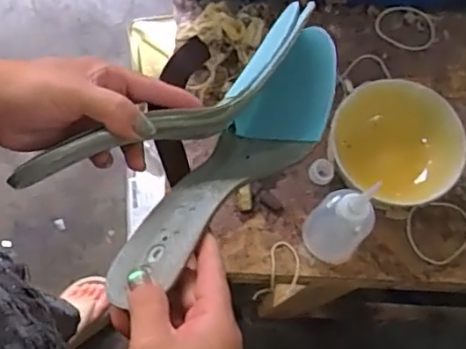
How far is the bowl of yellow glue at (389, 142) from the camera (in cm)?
66.1
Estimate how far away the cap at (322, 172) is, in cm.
68.9
